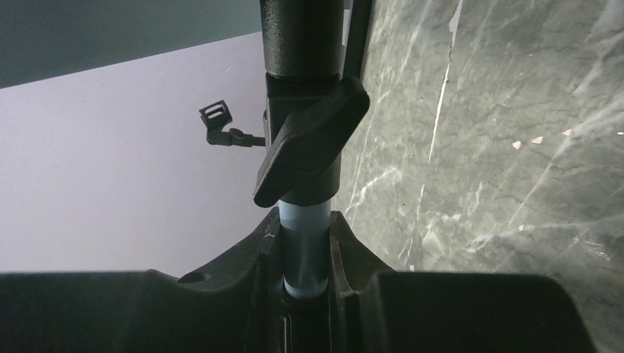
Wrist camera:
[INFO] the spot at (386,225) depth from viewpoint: 0.278 m
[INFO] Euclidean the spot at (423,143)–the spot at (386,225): 0.086 m
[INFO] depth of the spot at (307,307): 0.129 m
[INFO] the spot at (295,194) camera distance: 0.108 m
